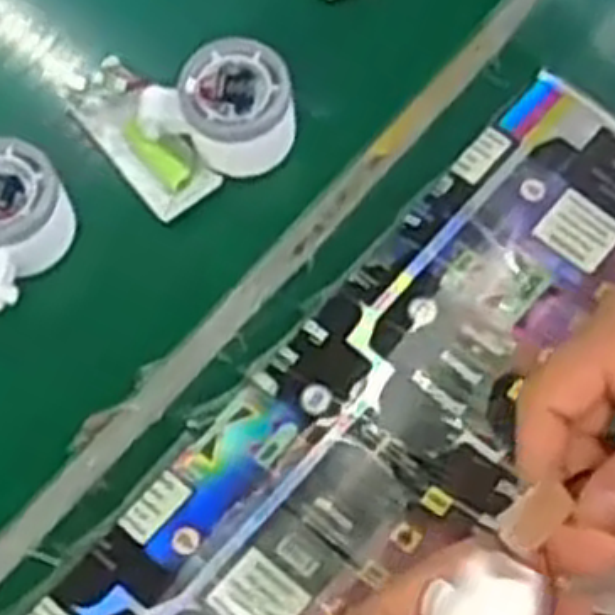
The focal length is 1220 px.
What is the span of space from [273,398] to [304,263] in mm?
77

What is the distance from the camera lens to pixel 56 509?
0.600m

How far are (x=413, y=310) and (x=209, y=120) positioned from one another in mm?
145

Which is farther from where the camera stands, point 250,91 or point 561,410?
point 250,91

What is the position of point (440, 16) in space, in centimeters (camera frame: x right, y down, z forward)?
(8.0, -17.6, 73.7)

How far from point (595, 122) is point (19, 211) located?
0.312 meters

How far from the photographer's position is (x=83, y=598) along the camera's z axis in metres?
0.581

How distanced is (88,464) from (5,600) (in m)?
0.075

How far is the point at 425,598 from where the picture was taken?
14.39 inches

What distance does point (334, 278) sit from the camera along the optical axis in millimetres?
640

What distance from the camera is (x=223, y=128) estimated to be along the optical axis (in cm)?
64.1

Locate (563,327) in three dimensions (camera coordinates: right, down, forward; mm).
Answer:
(133, 10, 629)

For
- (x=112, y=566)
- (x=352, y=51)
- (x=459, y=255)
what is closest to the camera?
(x=112, y=566)

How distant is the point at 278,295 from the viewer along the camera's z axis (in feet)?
2.099

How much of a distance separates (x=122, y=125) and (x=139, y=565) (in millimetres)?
251

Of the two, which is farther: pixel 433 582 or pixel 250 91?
pixel 250 91

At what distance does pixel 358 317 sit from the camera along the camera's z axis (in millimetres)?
631

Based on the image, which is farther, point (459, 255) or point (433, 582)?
point (459, 255)

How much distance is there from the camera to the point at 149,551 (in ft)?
1.930

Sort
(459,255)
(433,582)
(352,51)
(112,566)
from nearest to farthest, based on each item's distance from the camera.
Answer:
(433,582) → (112,566) → (459,255) → (352,51)

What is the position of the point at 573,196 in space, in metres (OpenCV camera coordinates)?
(0.144, -0.060, 0.654)

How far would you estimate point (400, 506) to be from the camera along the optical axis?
59.7cm

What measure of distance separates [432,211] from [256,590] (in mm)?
218
